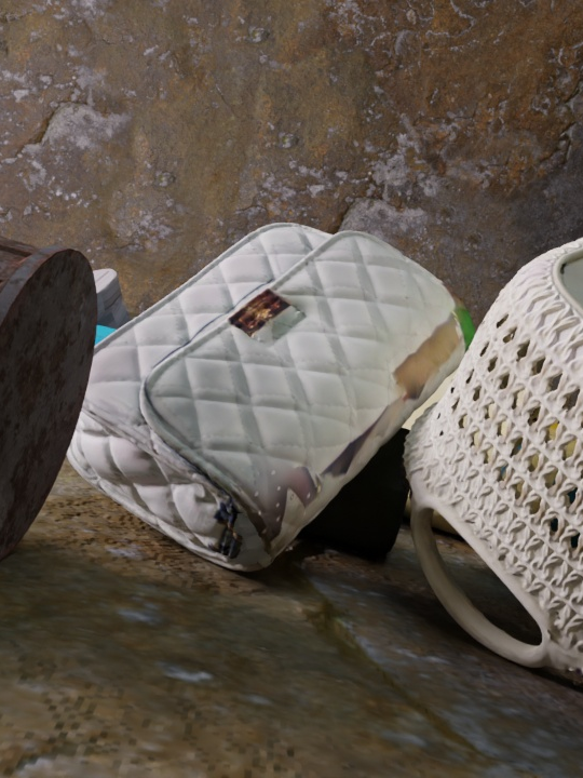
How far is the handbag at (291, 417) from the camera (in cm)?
49.5
